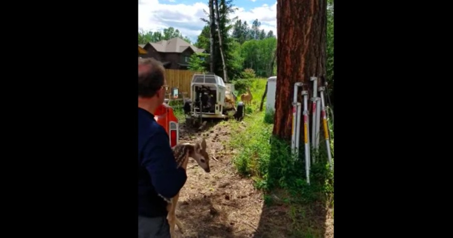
> I'd like the distance from the camera to the man's dark blue shirt. Use metres.
The camera is 2.59m from the man's dark blue shirt.
